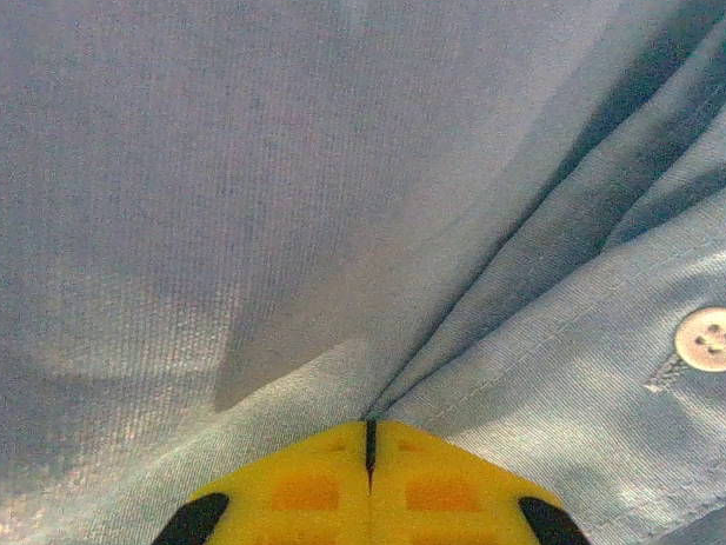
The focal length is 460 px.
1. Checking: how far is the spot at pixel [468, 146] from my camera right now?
~8.1 cm.
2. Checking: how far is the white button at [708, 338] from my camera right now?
~8.0 cm.
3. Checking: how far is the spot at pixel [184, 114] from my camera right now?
~6.2 cm.
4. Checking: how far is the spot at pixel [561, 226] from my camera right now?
~9.0 cm.
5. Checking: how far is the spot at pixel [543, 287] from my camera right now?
~9.1 cm.
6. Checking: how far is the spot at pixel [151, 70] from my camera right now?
~5.9 cm.
